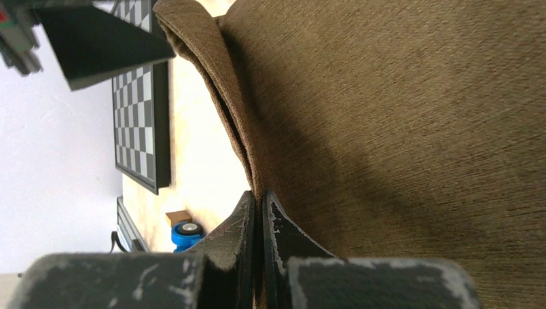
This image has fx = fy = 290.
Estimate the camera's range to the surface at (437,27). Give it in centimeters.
Estimated at 11 cm.
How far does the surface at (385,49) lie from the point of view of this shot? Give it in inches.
The camera is 5 in from the surface at (385,49).
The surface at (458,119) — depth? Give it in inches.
Somewhere near 4 in.
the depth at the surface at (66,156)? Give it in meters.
The depth is 0.65 m.
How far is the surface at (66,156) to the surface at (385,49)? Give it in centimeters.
It comes to 73 cm.
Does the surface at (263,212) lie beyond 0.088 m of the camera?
Yes
